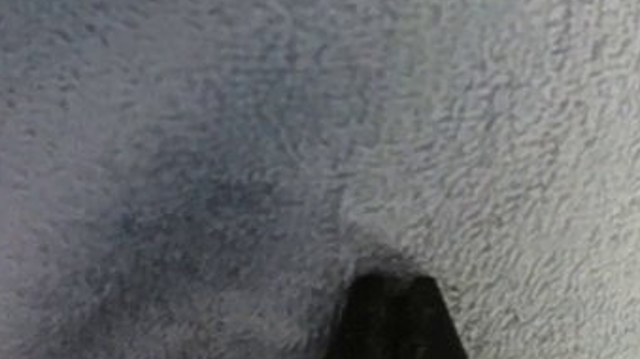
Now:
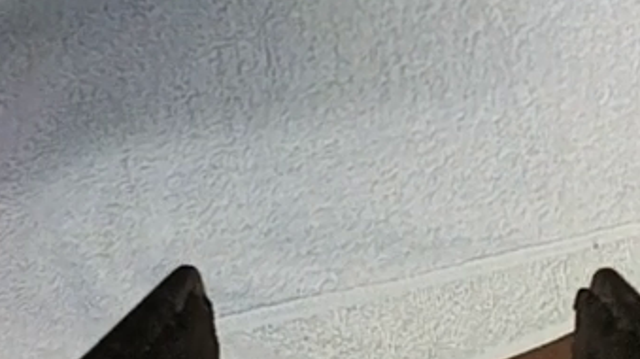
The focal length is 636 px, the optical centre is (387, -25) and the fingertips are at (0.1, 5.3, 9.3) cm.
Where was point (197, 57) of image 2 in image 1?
[528, 13]
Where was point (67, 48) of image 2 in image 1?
out of view
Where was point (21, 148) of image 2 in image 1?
[127, 144]
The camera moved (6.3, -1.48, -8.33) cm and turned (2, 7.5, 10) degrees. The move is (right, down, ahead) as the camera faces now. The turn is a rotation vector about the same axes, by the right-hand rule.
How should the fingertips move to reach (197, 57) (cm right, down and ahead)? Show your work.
Same point in image 1: (528, 13)
Lens distortion: small
Corrected for the turn = (528, 13) rotated by (-2, -7.5, -10) degrees = (449, 17)
Parallax in x = 449 - 197 = 252 px
Pixels from centre = 449 - 387 = 62 px
Depth = (focal length · move right - pixels from centre · move ahead) / parallax = (636 · 6.3 - 62 · (-8.33)) / 252 = (4006.8 - (-516.46)) / 252 = 4523.26 / 252 = 17.9 cm
Right of the camera ≈ -5.6 cm
Down from the camera ≈ 2.4 cm
Offset = (right, down, depth) - fingertips = (-5.6, 2.4, 17.9) - (0.1, 5.3, 9.3) = (-5.7, -2.9, 8.6) cm
Would closing now pinch that exact spot? no
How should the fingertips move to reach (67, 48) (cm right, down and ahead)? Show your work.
Same point in image 1: out of view, so can't triangulate
Estimated depth ≈ 16.2 cm
Right of the camera ≈ -9.0 cm
Down from the camera ≈ 2.0 cm
Offset = (right, down, depth) - fingertips = (-9.0, 2.0, 16.2) - (0.1, 5.3, 9.3) = (-9.1, -3.3, 6.9) cm
Would closing now pinch that exact spot? no
